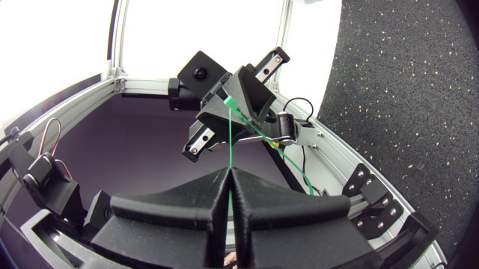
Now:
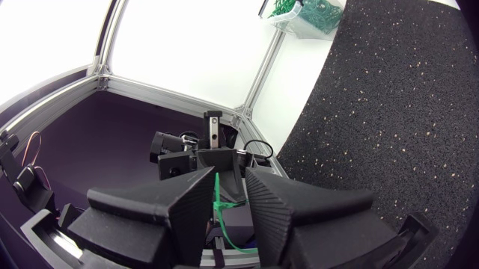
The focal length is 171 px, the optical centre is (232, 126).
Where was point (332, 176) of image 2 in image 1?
[380, 118]
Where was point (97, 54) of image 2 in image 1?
[109, 58]
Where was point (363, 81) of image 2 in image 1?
[381, 23]
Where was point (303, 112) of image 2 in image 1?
[333, 66]
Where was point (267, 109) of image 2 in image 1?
[294, 77]
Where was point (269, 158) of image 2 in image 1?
[310, 119]
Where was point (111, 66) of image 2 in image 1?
[124, 68]
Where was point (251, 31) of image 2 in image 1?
[259, 7]
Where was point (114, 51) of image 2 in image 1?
[126, 52]
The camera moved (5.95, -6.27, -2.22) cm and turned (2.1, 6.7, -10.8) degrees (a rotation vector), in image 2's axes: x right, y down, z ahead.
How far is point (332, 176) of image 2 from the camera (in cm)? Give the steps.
Match in image 1: (380, 118)
Lens distortion: too large to triangulate
Estimated depth ≈ 31.6 cm
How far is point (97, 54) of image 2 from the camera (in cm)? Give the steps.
Match in image 1: (109, 58)
Lens distortion: too large to triangulate
Estimated depth ≈ 53.7 cm
